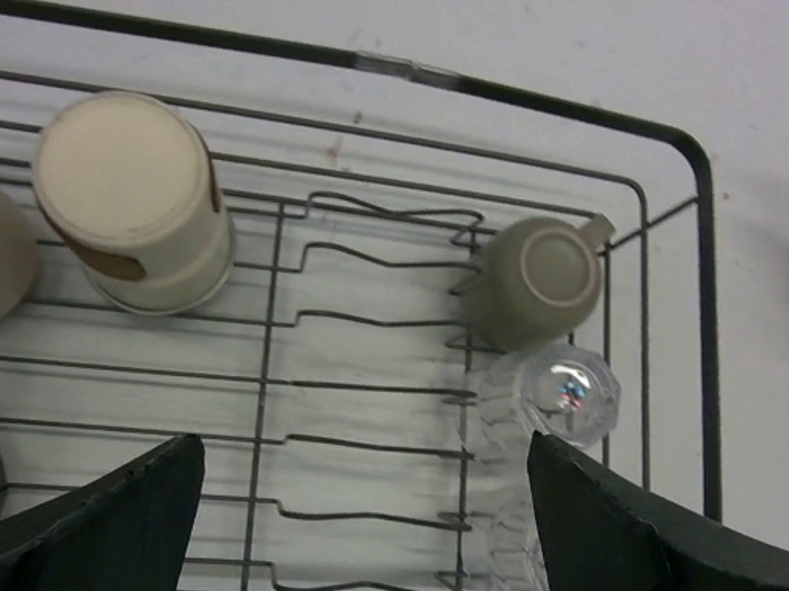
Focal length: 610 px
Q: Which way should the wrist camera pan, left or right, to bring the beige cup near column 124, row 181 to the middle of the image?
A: Left
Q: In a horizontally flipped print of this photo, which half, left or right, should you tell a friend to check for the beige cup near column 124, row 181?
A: Right
